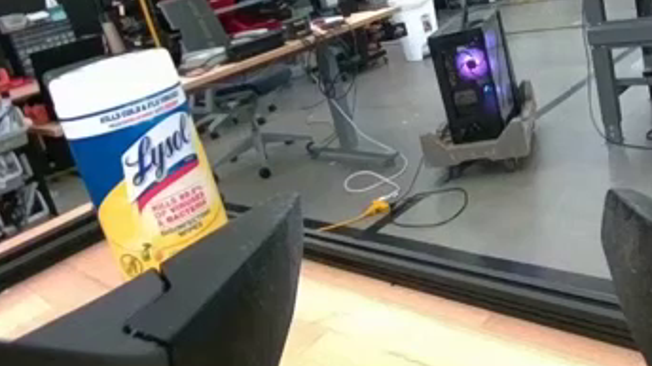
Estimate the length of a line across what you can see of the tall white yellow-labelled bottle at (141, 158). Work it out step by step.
Physical span ≈ 9.8 cm
Endpoints: (84, 179), (198, 138)
Span in pixels = √((198 - 84)² + (179 - 138)²) = 121 px
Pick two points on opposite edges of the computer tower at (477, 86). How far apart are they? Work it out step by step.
Physical span ≈ 47.8 cm
Endpoints: (464, 29), (490, 139)
Span in pixels = √((490 - 464)² + (139 - 29)²) = 113 px
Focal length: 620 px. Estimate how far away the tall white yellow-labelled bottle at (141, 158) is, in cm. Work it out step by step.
Distance from the camera = focal length × physical span / span in pixels = 620 × 9.8 / 121 = 50.2 cm
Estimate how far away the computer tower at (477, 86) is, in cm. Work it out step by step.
Distance from the camera = focal length × physical span / span in pixels = 620 × 47.8 / 113 = 262.3 cm
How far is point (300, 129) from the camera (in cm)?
381.5
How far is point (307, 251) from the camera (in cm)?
56.3
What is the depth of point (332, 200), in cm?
279.7
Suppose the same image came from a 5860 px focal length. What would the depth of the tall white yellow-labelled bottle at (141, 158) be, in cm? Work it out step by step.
Distance from the camera = focal length × physical span / span in pixels = 5860 × 9.8 / 121 = 474.6 cm
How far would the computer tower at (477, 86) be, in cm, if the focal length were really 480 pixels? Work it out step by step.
Distance from the camera = focal length × physical span / span in pixels = 480 × 47.8 / 113 = 203.0 cm
